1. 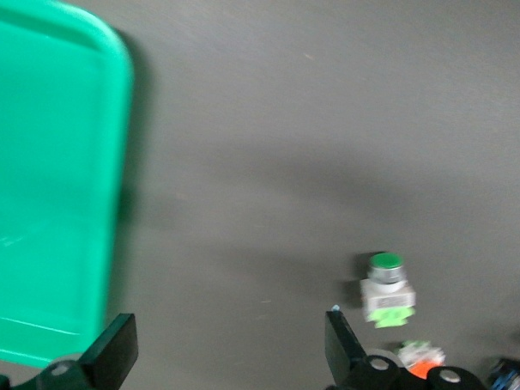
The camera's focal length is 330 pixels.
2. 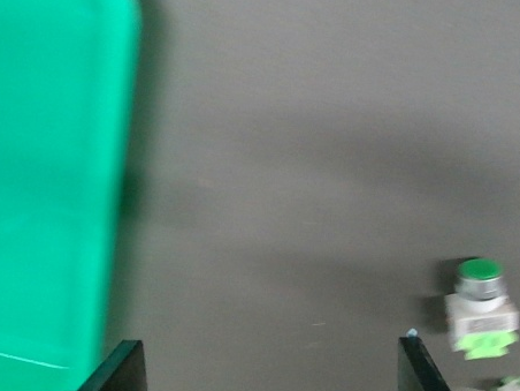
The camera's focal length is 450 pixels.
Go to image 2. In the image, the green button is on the right.
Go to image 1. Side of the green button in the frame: right.
